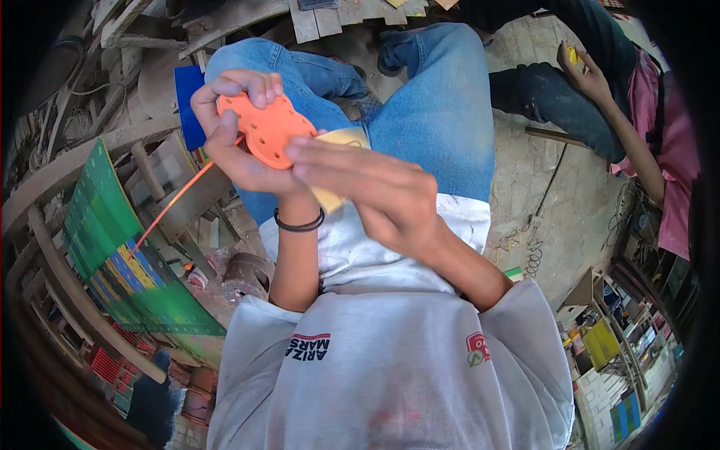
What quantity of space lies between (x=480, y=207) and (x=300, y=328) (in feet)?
0.933

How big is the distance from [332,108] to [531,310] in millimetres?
365

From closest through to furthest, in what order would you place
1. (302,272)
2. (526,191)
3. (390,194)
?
(390,194) < (302,272) < (526,191)

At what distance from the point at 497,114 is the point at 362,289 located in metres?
0.887

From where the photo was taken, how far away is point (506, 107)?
0.370 m

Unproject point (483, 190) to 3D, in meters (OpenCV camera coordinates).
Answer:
(0.184, -0.058, 0.292)

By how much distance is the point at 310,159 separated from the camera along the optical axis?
0.453ft

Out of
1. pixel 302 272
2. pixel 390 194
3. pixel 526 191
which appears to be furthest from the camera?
pixel 526 191

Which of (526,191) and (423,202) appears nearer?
(423,202)

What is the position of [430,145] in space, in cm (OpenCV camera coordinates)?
(9.4, -10.7, 26.4)

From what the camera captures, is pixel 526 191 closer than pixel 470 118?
No

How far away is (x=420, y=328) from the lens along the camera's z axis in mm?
210

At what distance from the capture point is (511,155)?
798 mm

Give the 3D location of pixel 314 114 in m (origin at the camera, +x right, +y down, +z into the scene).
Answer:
(-0.049, -0.138, 0.246)

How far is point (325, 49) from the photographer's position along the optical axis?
60.0 centimetres

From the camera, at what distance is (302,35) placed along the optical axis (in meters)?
0.367

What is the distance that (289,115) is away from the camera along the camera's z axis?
0.162 meters

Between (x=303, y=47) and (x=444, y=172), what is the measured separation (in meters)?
0.711

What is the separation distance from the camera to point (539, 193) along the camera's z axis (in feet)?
2.920

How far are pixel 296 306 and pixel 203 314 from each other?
0.192 metres

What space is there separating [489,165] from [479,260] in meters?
0.147

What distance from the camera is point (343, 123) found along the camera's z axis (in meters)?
0.266
